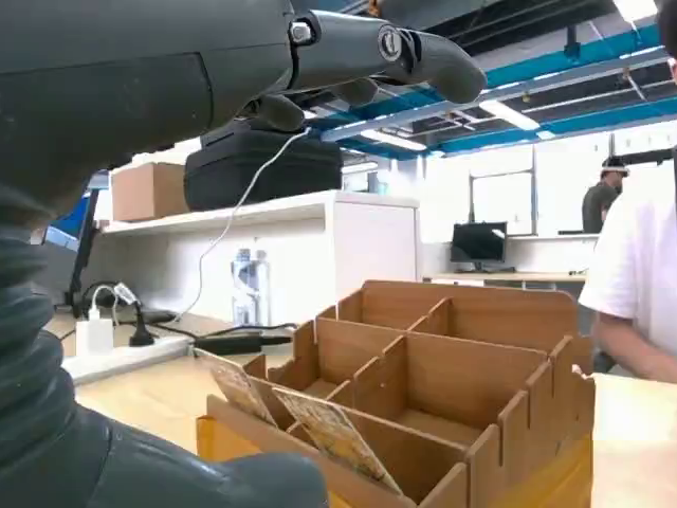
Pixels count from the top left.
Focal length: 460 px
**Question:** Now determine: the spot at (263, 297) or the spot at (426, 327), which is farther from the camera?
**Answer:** spot at (263, 297)

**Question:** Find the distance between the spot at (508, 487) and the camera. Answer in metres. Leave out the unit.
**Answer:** 0.199

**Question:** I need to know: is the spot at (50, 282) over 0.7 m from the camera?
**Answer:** Yes.

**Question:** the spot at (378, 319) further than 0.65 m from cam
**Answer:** No.

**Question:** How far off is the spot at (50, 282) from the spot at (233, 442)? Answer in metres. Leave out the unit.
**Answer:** 1.389

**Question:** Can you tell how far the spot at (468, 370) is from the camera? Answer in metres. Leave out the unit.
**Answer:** 0.265

